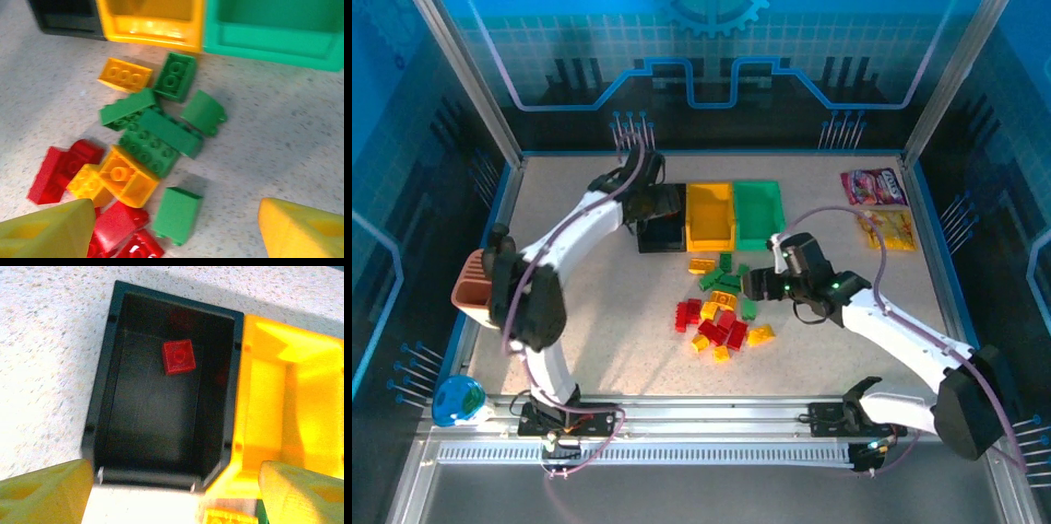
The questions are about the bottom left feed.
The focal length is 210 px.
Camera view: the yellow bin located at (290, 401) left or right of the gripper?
right
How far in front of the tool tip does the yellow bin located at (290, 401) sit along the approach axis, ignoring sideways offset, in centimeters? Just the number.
17
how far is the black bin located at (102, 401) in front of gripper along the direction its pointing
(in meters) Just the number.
0.07
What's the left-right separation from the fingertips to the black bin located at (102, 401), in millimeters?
left by 57
